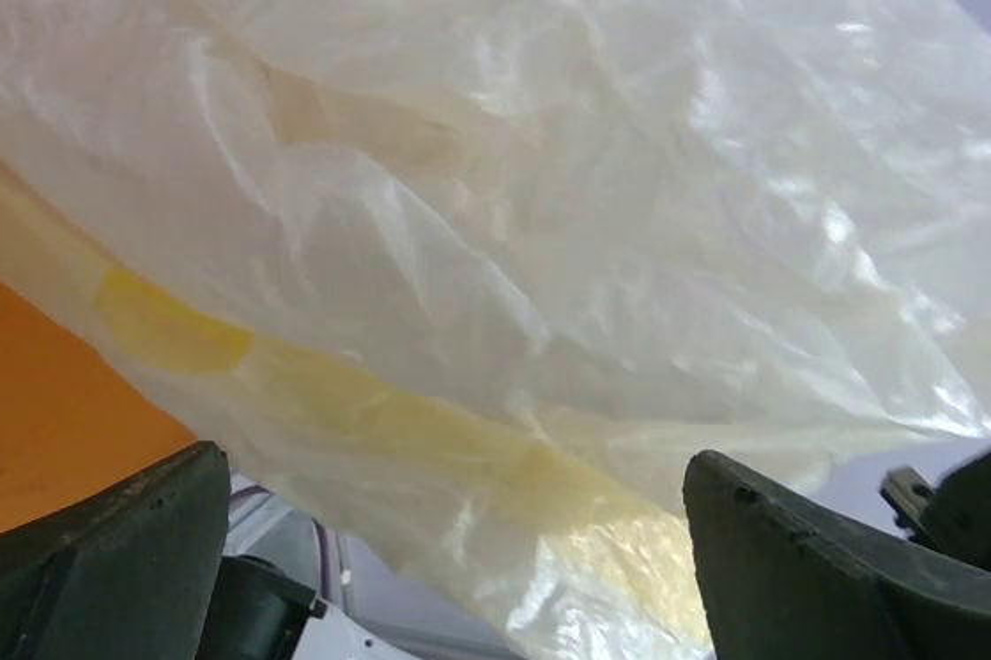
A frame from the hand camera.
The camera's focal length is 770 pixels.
Tell me: right or left, which direction moves the gripper away from the trash bag at (x=512, y=218)?
=> left
Looking at this image, if the gripper moves 7cm forward, will the fingertips travel beyond the trash bag at (x=512, y=218)? (Y/N)
=> Y
